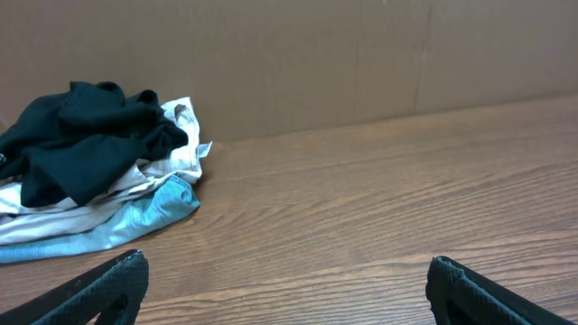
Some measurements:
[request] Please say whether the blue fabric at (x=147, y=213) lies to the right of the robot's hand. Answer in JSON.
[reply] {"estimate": false}
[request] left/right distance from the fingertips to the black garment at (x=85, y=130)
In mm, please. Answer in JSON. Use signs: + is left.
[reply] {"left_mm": 245}
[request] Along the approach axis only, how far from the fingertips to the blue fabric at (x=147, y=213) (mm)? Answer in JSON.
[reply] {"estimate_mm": 226}
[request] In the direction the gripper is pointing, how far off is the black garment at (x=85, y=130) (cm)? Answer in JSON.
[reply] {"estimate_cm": 26}
